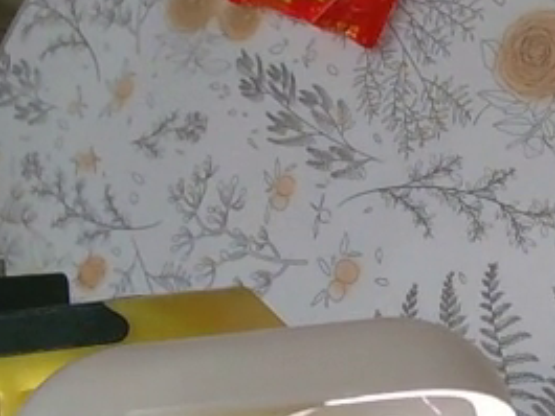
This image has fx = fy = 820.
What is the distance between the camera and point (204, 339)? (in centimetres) 10.0 cm
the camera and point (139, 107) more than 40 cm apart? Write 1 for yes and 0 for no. 1
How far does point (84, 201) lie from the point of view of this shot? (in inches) 19.5 in
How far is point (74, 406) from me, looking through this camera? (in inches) 3.8 in
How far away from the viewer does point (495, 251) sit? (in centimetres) 33.3 cm
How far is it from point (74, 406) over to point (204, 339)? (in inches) 0.6 in
